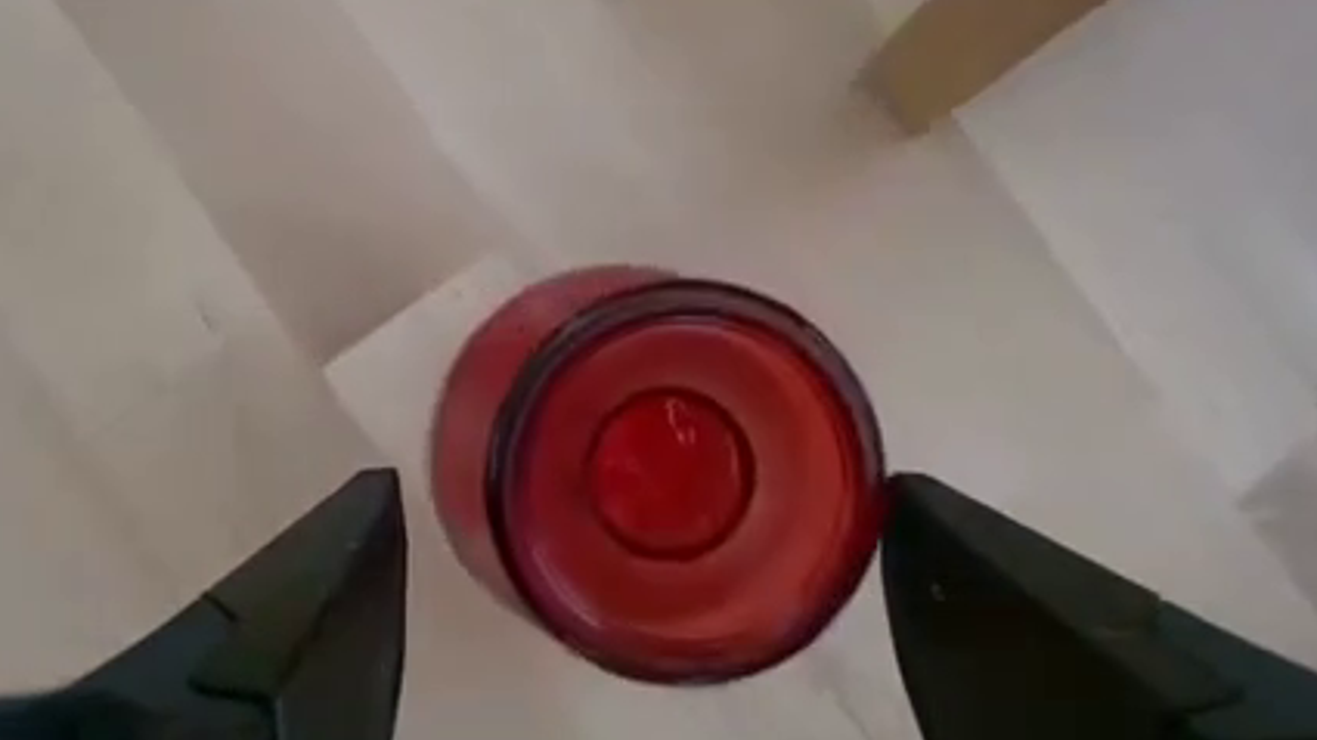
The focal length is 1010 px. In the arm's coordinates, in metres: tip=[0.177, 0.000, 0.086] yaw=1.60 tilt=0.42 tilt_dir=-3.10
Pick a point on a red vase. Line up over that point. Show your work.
Red vase: at (658, 441)
Where the gripper would land: (672, 536)
Error right in the picture ~ -0.002 m
Error up in the picture ~ 0.011 m
Picture right, in the arm's axes = (cos(yaw), sin(yaw)) = (cos(1.60), sin(1.60)) = (-0.029, 1.000)
Picture up, in the arm's axes = (-sin(yaw), cos(yaw)) = (-1.000, -0.029)
Move = error right * picture right + error up * picture up = -0.002 * (-0.029, 1.000) + 0.011 * (-1.000, -0.029) = (-0.011, -0.002) m
Goal = tip + move = (0.177, 0.000) + (-0.011, -0.002) = (0.166, -0.002) m
Distance to move = sqrt((-0.011)**2 + (-0.002)**2) = 0.011 m
Lined up before the move (within 0.02 m)? 0.011 < 0.02, so yes
